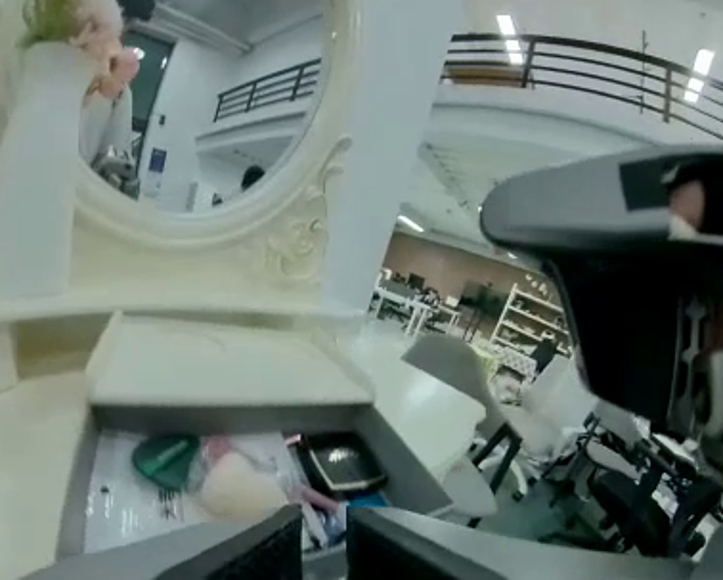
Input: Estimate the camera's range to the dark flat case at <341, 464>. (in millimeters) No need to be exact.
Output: Roughly 204 mm
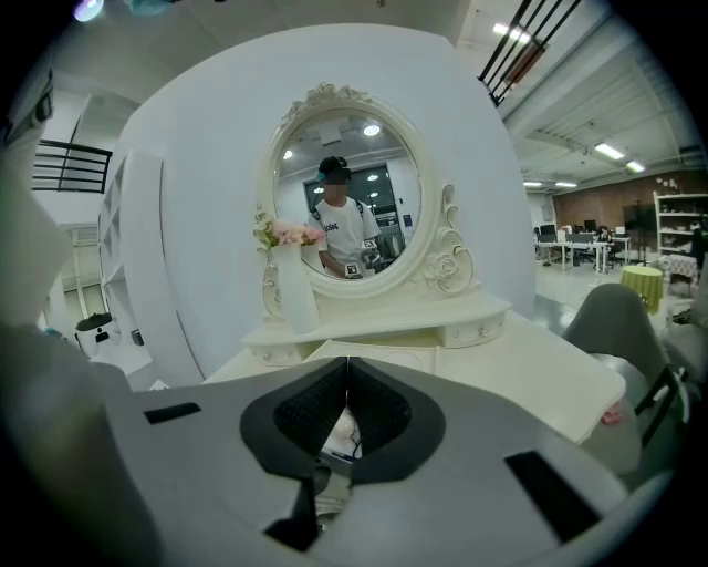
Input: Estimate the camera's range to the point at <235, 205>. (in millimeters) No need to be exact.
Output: Roughly 481 mm
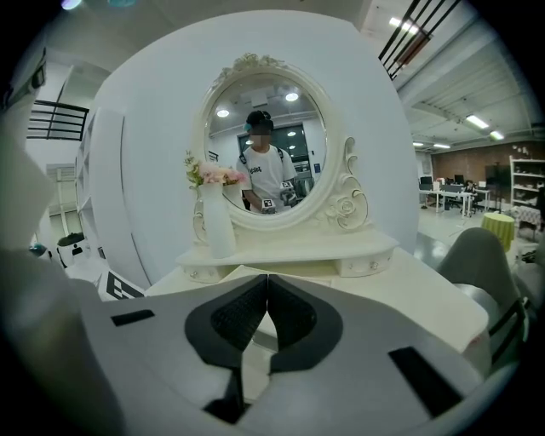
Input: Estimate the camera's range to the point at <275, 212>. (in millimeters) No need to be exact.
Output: Roughly 448 mm
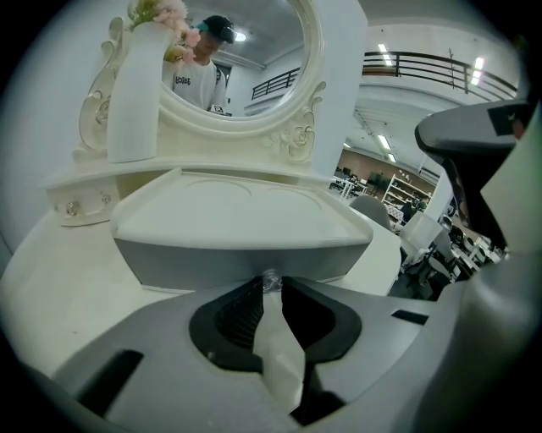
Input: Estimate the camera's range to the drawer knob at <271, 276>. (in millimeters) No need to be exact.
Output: Roughly 114 mm
